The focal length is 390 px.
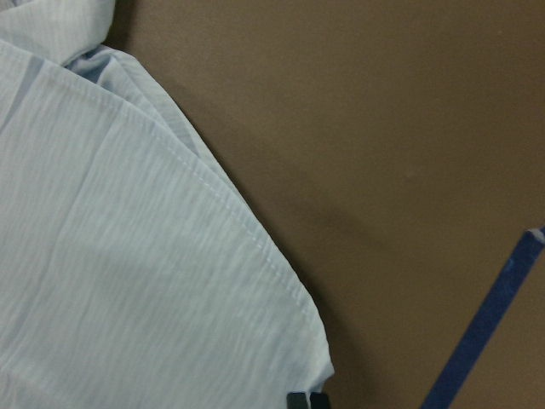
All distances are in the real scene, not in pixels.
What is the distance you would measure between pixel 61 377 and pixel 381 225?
18.1 centimetres

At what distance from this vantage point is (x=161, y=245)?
0.197 meters

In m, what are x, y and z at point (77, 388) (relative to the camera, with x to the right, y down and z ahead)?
(-0.101, 0.095, 0.202)

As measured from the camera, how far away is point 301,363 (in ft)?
0.549

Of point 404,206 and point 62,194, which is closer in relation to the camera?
point 404,206

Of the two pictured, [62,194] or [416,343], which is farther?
[62,194]

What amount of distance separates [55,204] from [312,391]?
0.530ft

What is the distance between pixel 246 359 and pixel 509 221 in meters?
0.133

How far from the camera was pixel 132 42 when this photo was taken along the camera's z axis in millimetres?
212

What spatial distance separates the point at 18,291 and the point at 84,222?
0.179ft

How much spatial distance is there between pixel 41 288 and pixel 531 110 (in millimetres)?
257

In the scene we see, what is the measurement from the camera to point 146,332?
19.5 cm

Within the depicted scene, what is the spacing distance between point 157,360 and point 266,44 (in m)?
0.166

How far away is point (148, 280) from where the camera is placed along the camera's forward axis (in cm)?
19.6

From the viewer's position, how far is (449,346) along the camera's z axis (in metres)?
0.176

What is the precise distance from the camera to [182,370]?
190mm

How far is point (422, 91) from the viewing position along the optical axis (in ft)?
0.605

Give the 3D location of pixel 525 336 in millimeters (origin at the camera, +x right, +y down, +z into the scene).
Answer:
(110, 58, 171)

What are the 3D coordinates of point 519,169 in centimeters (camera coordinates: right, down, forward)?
(11.0, -1.5, 17.5)

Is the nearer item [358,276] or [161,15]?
[358,276]

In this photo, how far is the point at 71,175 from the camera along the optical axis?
211 millimetres
